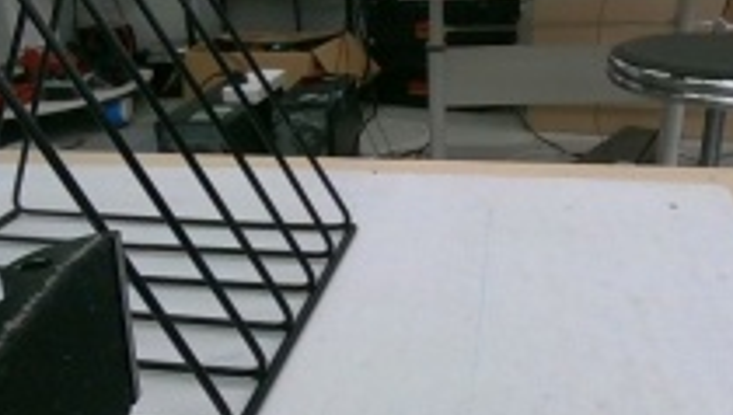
In camera coordinates, the point at (448,88) has a depth of seventy-five inches.
From the point at (661,399) to the point at (640,43) it is thirty-nine inches.
As the crow flies, the point at (364,68) to the point at (57,134) is forty-seven inches.
The range offset of the point at (385,273) beyond the point at (703,395) is four inches.
From where the picture was taken, the point at (364,68) is about one hundred thirteen inches away.
From the look of it, the point at (57,134) is one hundred fourteen inches from the camera.
Between the point at (661,399) and the point at (640,43), the lens is nearest to the point at (661,399).
